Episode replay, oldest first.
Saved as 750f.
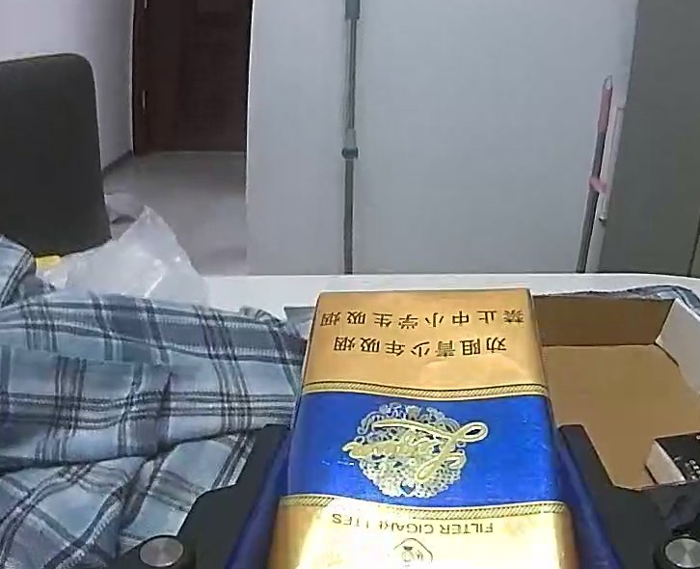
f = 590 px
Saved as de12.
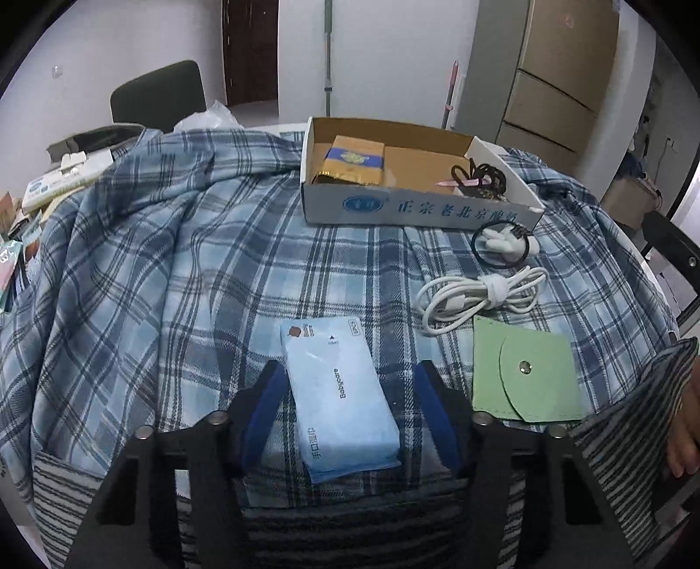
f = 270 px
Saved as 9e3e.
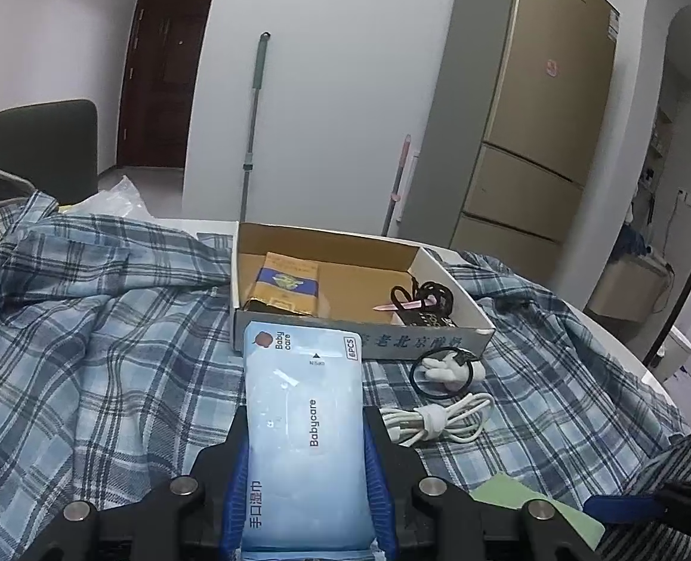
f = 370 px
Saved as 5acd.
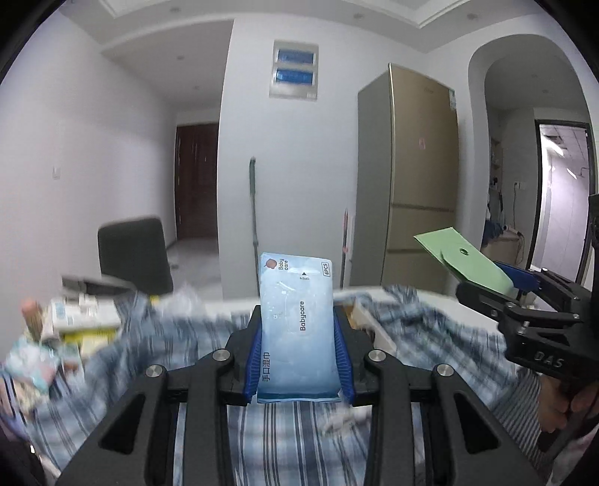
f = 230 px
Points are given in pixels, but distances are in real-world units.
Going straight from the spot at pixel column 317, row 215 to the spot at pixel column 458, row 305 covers 114 cm.
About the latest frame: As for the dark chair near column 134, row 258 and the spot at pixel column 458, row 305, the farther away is the dark chair near column 134, row 258.
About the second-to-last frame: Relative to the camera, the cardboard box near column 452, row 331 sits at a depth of 31 cm.
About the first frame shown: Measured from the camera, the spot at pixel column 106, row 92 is 346 cm away.
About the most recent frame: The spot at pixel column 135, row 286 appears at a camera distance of 91 cm.
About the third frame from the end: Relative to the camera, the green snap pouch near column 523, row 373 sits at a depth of 14 cm.
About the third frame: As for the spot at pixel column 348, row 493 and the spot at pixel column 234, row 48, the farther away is the spot at pixel column 234, row 48.
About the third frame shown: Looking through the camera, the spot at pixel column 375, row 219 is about 164 cm away.
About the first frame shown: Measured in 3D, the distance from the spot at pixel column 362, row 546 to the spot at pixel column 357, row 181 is 140 cm.
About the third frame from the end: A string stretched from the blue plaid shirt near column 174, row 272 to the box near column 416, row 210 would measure 20 cm.
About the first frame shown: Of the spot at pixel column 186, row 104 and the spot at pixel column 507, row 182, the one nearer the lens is the spot at pixel column 507, row 182.
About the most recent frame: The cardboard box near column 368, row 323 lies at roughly 45 cm from the camera.
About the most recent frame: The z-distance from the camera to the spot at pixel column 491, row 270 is 15 cm.
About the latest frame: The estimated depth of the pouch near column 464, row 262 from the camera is 16 cm.
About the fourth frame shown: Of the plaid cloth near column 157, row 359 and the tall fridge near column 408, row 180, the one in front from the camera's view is the plaid cloth.
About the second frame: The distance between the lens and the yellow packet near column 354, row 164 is 21 cm.
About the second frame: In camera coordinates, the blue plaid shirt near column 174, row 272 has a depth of 18 cm.
